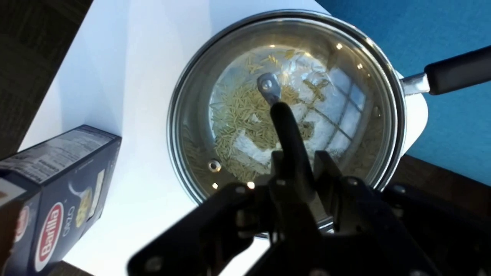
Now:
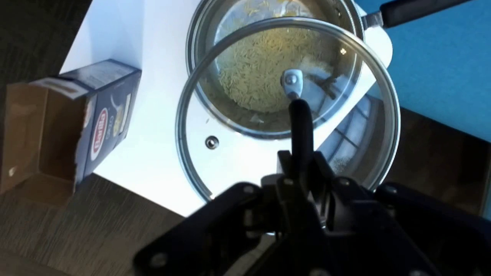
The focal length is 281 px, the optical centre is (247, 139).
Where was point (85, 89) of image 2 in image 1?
[22, 188]
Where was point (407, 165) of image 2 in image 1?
hidden
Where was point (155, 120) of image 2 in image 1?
[137, 196]
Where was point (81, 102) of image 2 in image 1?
[9, 209]
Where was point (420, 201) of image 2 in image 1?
on the gripper
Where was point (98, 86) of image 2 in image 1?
[46, 176]
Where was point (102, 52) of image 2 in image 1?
[75, 117]
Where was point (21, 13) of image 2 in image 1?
[19, 61]
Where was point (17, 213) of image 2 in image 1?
out of view
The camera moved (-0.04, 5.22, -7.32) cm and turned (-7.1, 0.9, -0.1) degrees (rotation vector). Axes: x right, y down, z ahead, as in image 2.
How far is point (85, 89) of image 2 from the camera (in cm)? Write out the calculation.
In image 1: (22, 188)
Lens distortion: small
Without the rotation = (22, 188) rotated by (7.1, -0.9, 0.1) degrees = (18, 153)
Shift in x = 18 - 85 = -67 px
Pixels from centre = 18 - 247 = -229 px
Depth = (focal length × move right - pixels from centre × move ahead) / shift = (281 × (-0.04) - (-229) × (-7.32)) / (-67) = (-11.24 - 1676.28) / (-67) = -1687.52 / (-67) = 25.2 cm
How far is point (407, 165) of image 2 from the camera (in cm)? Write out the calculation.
In image 1: hidden, so can't triangulate
Depth ≈ 121.8 cm
